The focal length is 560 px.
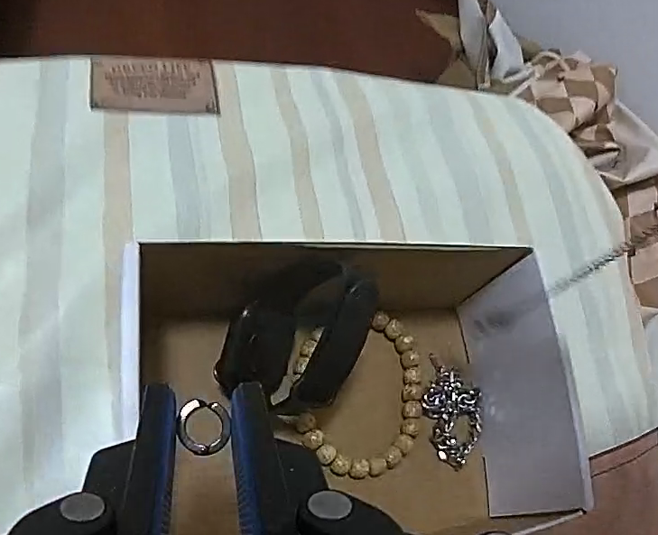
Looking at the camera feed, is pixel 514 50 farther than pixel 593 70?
Yes

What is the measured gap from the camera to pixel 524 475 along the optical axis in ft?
0.78

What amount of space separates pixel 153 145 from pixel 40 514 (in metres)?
0.24

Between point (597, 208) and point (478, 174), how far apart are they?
0.341ft

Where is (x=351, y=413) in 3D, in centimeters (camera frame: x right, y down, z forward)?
(1.2, 6.8, 25.5)

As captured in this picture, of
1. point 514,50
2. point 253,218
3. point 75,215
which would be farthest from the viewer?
point 514,50

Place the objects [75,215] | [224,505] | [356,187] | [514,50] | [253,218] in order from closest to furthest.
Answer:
1. [224,505]
2. [75,215]
3. [253,218]
4. [356,187]
5. [514,50]

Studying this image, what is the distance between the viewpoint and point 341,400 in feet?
0.84

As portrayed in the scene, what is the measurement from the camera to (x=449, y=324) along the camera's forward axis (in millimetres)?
293

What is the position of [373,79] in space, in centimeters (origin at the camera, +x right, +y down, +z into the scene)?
(3.3, -12.4, 35.7)

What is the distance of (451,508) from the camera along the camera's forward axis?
0.828 ft

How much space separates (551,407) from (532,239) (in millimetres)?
143

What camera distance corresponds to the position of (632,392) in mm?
325

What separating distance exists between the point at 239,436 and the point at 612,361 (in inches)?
12.11

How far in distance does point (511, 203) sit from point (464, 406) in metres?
0.14

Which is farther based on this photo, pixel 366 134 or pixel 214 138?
pixel 366 134

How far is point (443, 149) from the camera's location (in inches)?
13.69

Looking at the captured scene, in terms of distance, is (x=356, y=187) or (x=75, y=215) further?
(x=356, y=187)

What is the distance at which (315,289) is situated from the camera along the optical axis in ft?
0.72

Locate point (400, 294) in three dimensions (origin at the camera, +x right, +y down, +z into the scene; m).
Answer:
(0.034, 0.013, 0.262)

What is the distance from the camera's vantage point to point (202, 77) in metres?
0.31

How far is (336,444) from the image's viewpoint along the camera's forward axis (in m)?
0.24

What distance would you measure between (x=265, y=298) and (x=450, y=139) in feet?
0.62
